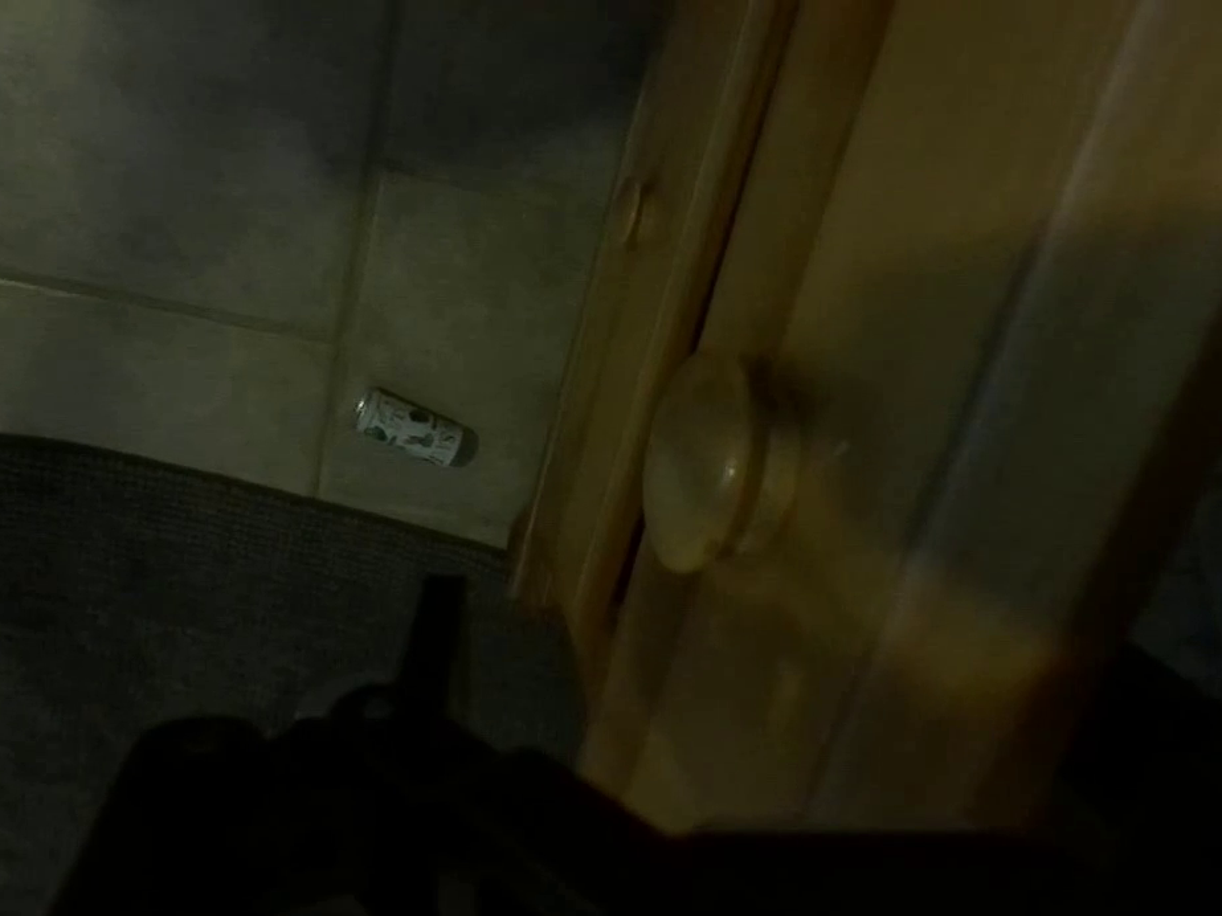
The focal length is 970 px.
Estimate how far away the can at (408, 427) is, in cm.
92.4
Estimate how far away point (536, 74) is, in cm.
81.0
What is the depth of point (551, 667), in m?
1.034
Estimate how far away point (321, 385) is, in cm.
88.9
